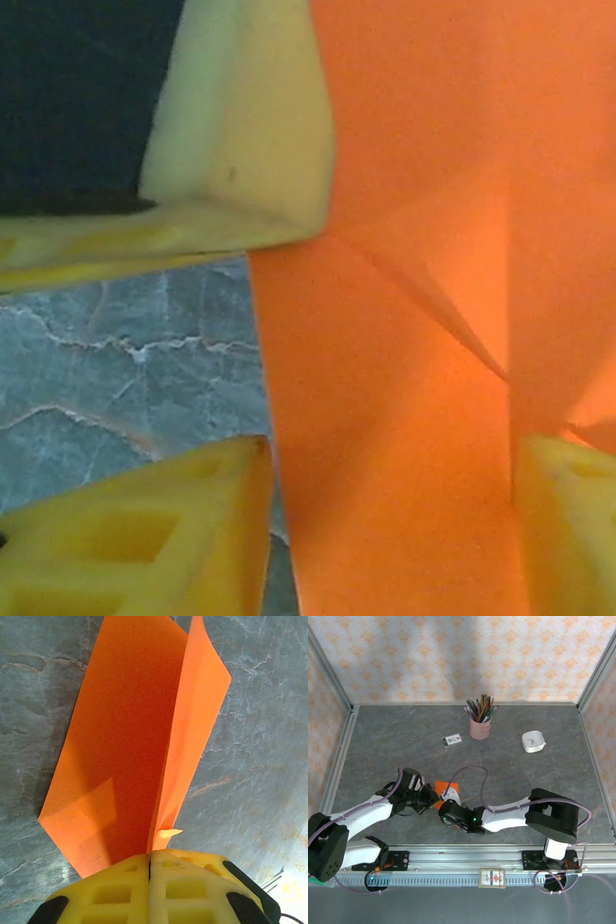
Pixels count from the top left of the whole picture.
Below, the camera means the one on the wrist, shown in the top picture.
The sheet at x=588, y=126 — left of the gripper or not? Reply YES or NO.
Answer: NO
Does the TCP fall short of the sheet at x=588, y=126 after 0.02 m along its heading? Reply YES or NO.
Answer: YES
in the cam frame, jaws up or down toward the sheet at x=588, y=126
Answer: up
